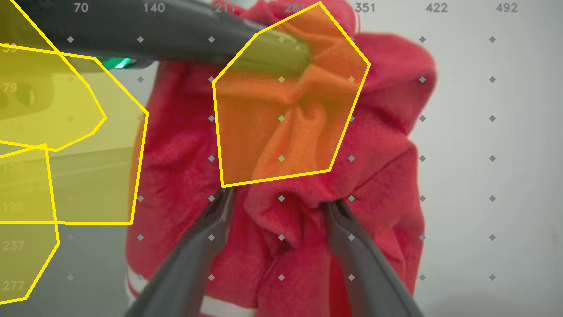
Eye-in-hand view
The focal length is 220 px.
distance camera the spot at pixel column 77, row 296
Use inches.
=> ~16.8 inches.
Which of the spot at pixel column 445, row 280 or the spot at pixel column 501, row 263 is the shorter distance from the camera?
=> The spot at pixel column 501, row 263.
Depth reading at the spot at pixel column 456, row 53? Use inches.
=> ~16.3 inches.
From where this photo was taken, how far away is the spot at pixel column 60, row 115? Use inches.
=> ~23.1 inches.
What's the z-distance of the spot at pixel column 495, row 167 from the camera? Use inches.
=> ~16.1 inches.
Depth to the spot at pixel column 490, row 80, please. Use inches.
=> ~15.2 inches.
